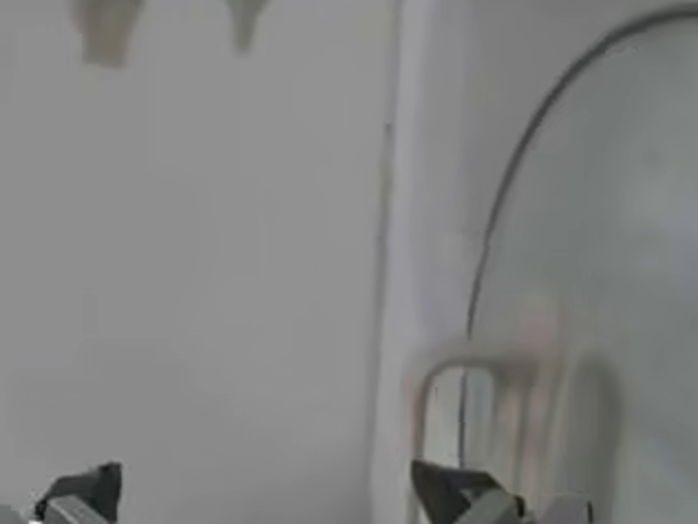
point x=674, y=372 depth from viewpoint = 23 centimeters
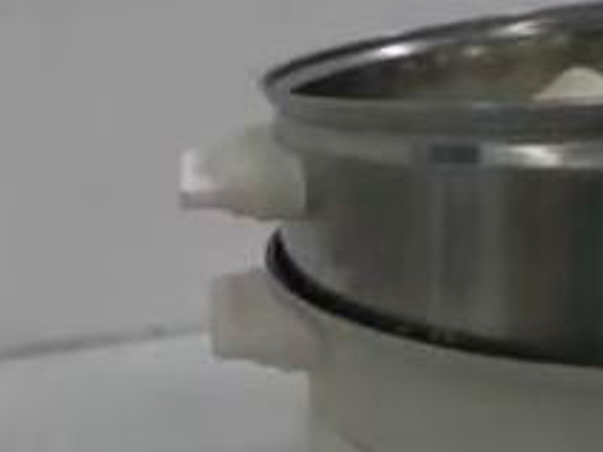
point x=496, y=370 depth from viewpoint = 28 centimeters
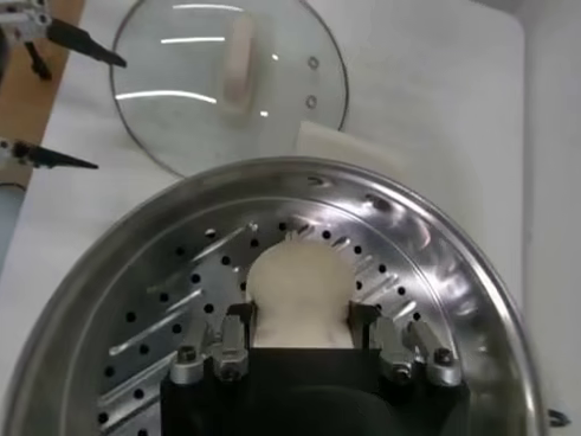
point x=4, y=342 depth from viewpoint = 36 centimeters
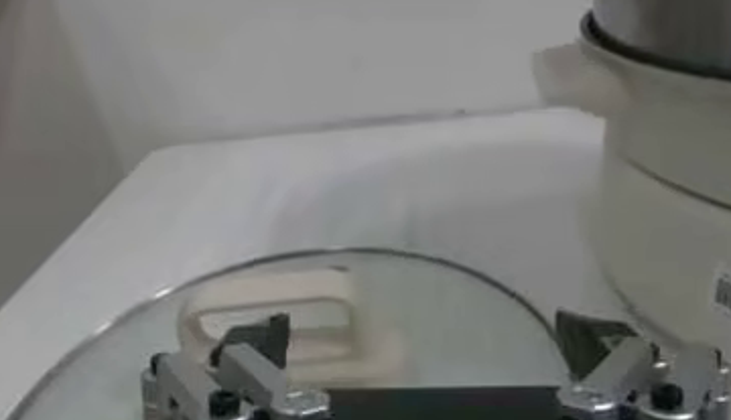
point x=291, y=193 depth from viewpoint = 57 centimeters
